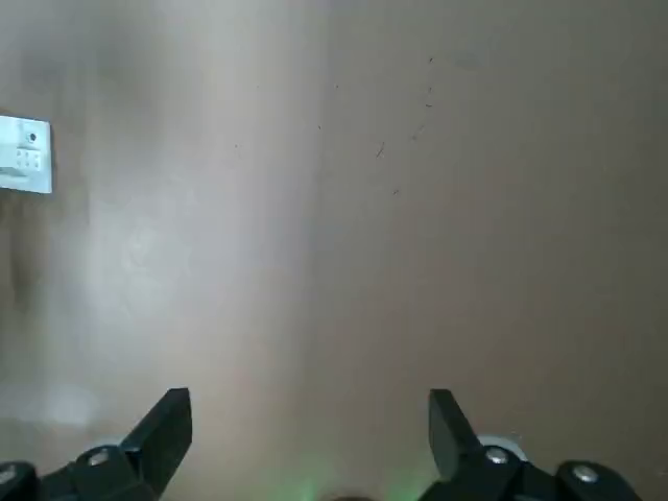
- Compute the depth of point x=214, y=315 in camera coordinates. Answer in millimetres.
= 601
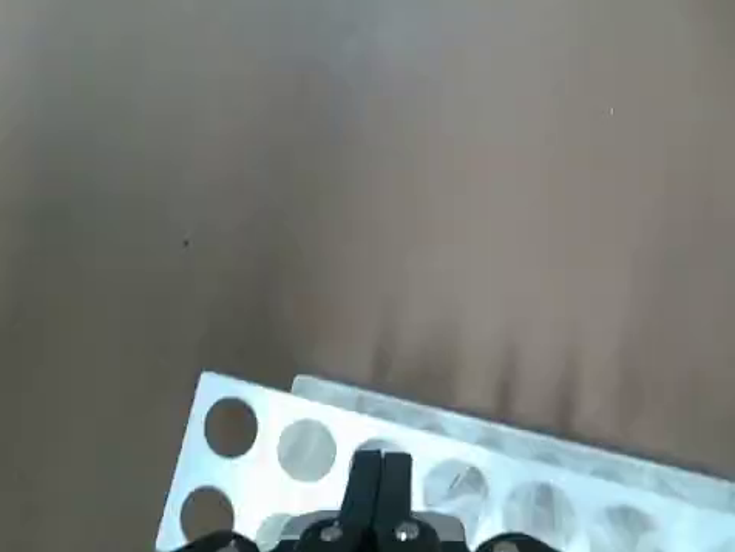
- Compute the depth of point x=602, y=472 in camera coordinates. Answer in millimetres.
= 259
